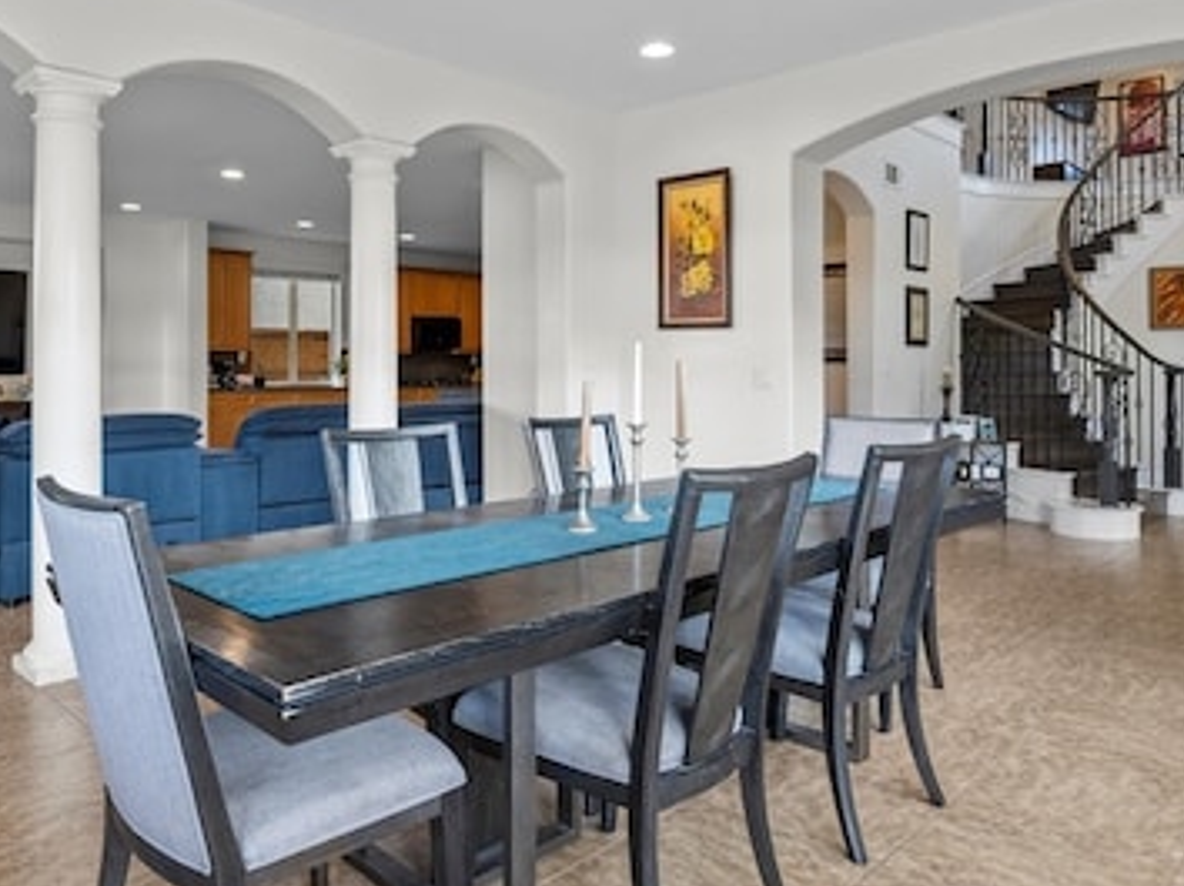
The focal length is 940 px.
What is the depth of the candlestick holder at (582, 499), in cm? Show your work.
Edges: (589, 467), (581, 535)
Physical size ≈ 18.2 cm
Apparent size = √((589 - 581)² + (535 - 467)²) = 68 px
Depth = focal length × physical size / apparent size = 940 × 18.2 / 68 = 251.6 cm
